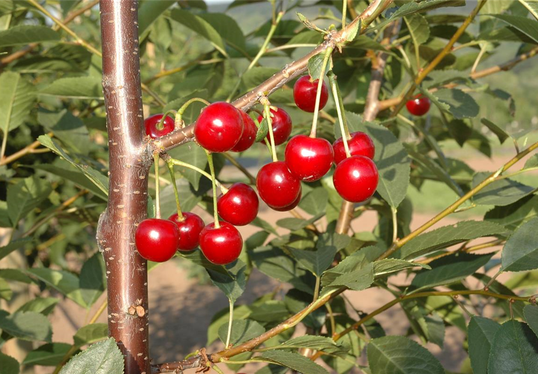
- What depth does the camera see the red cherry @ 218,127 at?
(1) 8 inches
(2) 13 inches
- (2)
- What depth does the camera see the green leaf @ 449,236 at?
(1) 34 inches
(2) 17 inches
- (2)
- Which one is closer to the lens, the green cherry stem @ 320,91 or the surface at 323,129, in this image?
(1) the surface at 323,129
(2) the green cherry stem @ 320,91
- (2)
